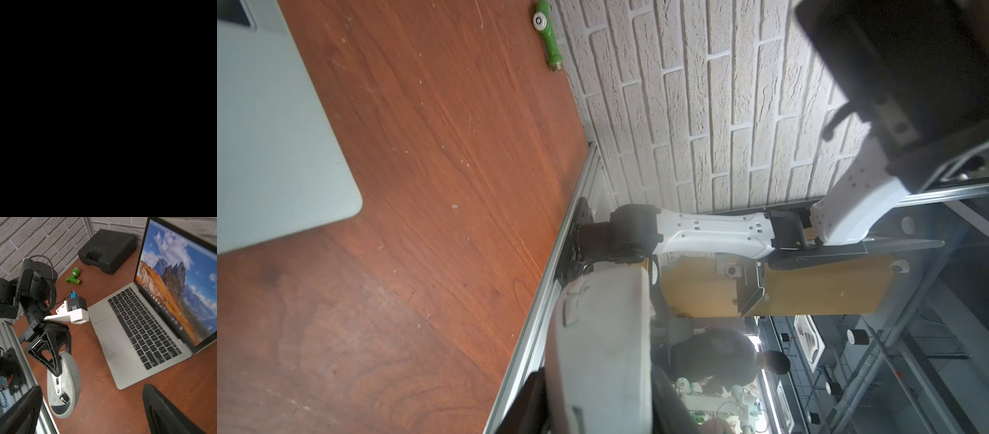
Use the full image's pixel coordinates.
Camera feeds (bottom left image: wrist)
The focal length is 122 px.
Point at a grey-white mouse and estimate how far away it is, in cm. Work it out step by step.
Position in the image: (70, 376)
Opposite edges: (47, 384), (80, 384)
Span in pixels = 80 - 47 = 33 px
Actual span: about 6.4 cm
Distance = focal length * actual span / span in pixels = 122 * 6.4 / 33 = 23.7 cm
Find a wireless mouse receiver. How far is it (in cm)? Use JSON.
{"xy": [64, 398], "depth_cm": 20.7}
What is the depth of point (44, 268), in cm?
26.7
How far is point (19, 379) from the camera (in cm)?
47.7
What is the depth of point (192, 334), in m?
0.293
